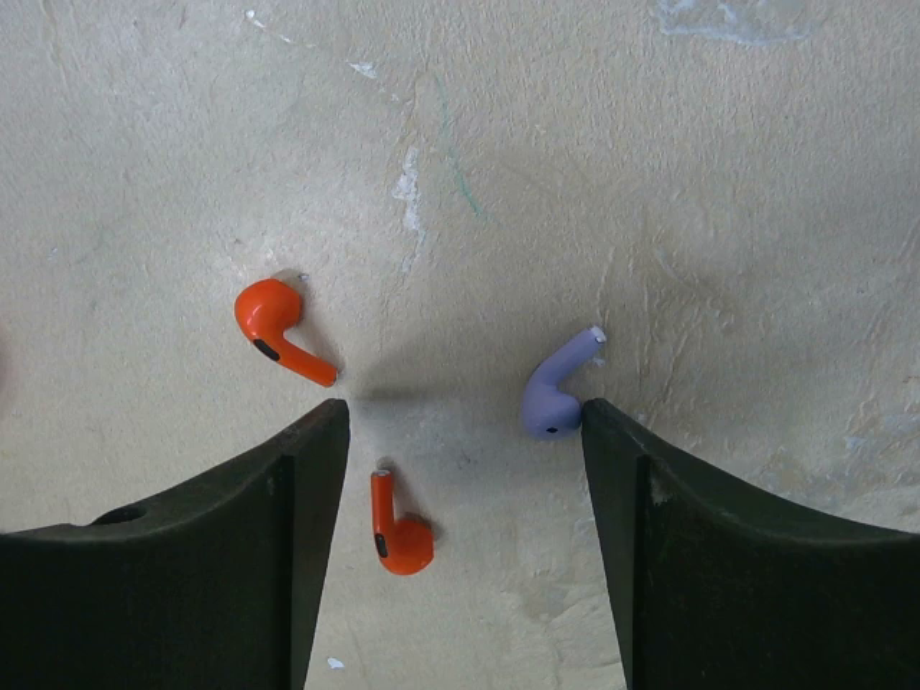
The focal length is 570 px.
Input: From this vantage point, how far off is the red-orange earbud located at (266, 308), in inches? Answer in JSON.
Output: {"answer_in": 6}
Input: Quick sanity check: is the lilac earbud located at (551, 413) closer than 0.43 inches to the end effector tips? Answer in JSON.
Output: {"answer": false}
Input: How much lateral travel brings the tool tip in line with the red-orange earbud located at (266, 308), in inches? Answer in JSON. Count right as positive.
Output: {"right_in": -2}
